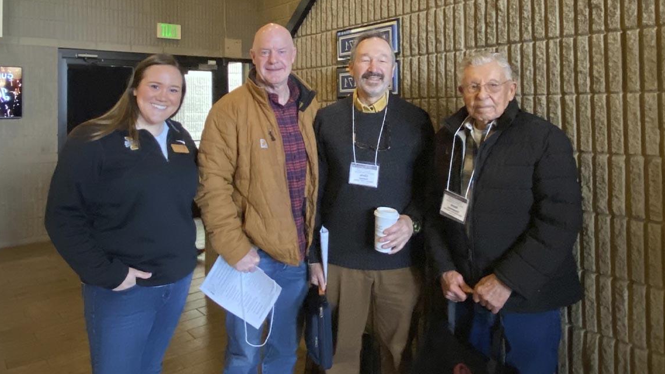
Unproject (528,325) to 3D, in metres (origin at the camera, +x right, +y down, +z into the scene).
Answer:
(0.66, 0.47, 1.58)

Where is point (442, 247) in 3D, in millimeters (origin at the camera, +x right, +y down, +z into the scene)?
(409, 223, 1735)

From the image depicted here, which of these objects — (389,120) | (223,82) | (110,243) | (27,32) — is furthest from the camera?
(223,82)

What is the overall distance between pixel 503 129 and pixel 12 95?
541 centimetres

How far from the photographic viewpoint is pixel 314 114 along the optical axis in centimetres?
194

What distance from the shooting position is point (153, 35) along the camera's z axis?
602 cm

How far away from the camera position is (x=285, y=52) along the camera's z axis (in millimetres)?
1745

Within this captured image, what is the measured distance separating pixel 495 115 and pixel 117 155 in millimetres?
1225

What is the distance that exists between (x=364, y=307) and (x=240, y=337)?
0.50m

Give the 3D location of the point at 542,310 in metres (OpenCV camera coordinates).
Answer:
(0.69, 0.41, 1.55)

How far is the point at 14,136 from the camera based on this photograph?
513cm

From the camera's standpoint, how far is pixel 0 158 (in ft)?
16.6

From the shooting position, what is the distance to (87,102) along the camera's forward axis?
5.66 meters

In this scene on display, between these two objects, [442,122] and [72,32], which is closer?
[442,122]

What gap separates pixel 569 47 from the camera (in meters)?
1.58

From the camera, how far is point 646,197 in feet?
4.72

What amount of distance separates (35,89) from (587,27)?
18.4 feet

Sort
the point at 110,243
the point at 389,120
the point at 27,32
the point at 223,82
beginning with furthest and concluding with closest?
the point at 223,82, the point at 27,32, the point at 389,120, the point at 110,243

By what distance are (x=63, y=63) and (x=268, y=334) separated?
198 inches

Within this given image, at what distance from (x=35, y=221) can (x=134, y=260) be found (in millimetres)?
4736

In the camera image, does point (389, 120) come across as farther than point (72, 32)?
No

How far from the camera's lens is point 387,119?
1.84m
